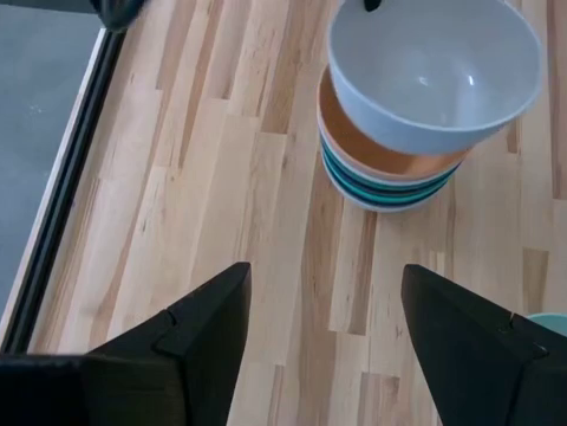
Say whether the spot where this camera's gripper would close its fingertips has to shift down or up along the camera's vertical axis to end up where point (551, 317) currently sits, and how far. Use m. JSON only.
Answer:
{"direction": "down", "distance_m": 0.084}

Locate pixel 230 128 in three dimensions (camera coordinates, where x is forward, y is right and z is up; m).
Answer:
(0.547, -0.074, 0.120)

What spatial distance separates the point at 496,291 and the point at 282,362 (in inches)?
10.76

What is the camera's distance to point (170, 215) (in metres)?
0.516

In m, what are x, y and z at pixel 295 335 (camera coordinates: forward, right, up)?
(0.460, 0.015, -0.147)

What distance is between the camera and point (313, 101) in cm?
54.9

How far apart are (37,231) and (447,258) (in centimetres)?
53.2

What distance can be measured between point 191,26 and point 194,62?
0.067m

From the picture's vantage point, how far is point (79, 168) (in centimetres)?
54.3

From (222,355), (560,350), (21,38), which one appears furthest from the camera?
(21,38)

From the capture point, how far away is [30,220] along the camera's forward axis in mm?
1489

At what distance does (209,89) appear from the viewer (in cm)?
56.9

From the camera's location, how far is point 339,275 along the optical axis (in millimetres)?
475

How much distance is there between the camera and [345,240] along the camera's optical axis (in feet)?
1.598

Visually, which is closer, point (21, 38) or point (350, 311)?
point (350, 311)

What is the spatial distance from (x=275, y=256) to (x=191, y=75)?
0.995 feet

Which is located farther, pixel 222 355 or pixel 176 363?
pixel 222 355

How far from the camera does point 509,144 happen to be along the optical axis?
1.664 feet

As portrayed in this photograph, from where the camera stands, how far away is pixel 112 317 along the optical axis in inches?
19.05

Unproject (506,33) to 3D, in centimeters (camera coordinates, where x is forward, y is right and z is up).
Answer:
(28.2, 16.9, 13.6)

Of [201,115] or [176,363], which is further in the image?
[201,115]

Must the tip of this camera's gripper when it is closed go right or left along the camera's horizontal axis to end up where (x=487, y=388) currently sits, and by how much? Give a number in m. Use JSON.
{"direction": "right", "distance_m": 0.022}

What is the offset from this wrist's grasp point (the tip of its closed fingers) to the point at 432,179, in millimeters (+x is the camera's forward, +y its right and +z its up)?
(233, 121, 51)

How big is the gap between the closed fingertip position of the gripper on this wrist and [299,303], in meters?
0.372

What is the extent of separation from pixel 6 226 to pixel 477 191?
5.424 ft

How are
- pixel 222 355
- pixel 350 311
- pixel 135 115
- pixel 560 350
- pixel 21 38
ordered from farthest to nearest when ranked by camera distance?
pixel 21 38 → pixel 135 115 → pixel 350 311 → pixel 222 355 → pixel 560 350

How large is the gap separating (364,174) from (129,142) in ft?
1.196
